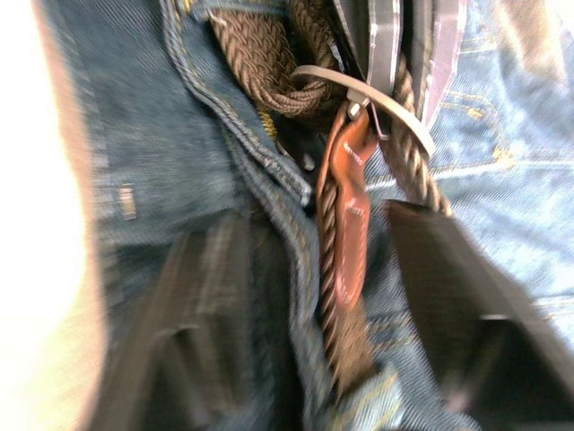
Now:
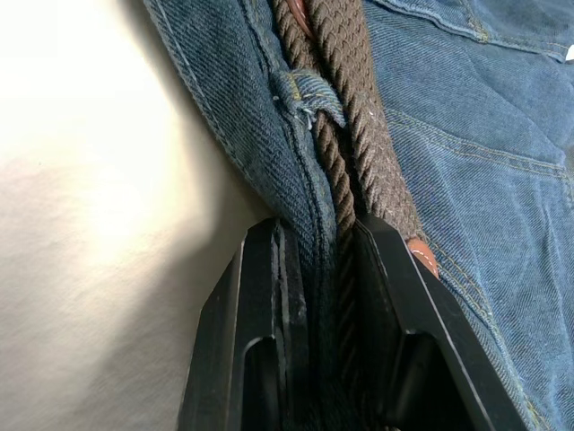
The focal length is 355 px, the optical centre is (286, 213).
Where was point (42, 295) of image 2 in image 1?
out of view
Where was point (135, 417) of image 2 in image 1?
out of view
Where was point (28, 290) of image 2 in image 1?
out of view
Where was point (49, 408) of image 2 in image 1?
out of view
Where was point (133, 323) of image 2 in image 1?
out of view
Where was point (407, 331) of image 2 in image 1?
on the gripper
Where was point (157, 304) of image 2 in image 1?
out of view
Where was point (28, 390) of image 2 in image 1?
out of view
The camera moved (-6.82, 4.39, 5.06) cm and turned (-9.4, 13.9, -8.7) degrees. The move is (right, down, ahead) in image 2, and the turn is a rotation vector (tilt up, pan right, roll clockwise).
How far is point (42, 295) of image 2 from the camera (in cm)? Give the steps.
Same point in image 1: out of view, so can't triangulate
Depth by eye ≈ 7.6 cm
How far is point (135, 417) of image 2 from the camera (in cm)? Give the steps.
Same point in image 1: out of view, so can't triangulate
Depth by eye ≈ 7.8 cm
